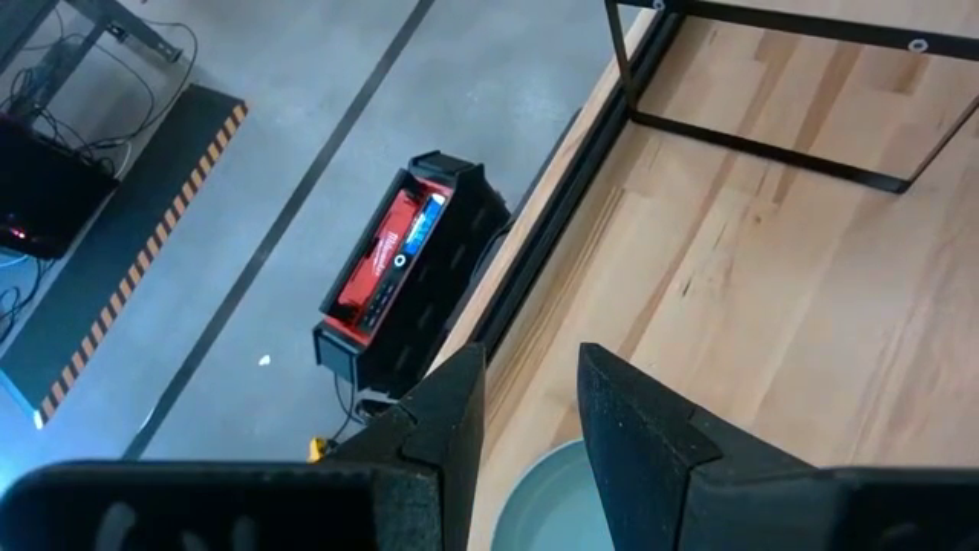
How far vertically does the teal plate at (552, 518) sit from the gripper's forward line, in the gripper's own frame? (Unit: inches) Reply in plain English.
Offset is 8.7 inches down.

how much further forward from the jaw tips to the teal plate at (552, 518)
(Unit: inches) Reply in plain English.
It's 6.8 inches.

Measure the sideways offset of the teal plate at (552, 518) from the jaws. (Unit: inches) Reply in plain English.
I'd say 1.3 inches to the right.

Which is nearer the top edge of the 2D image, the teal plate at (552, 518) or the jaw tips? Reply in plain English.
The jaw tips are closer to the top edge than the teal plate at (552, 518).

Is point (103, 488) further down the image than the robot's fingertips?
Yes.

